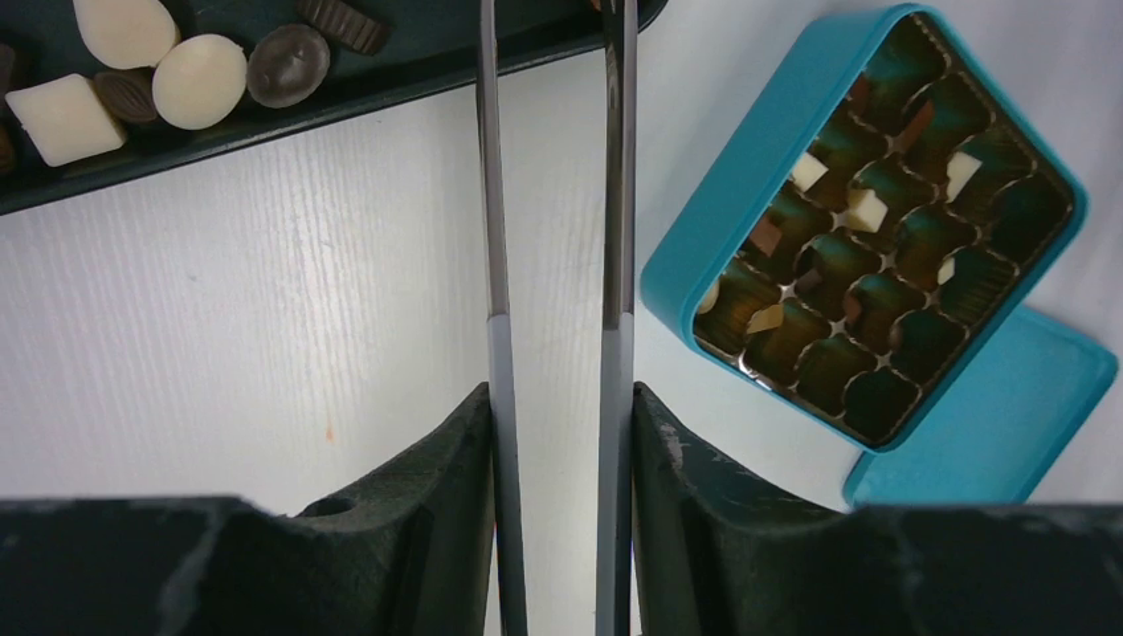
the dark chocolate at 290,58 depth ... 22 cm
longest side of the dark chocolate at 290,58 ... 4 cm
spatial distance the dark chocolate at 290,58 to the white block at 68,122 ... 8 cm
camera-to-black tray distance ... 24 cm
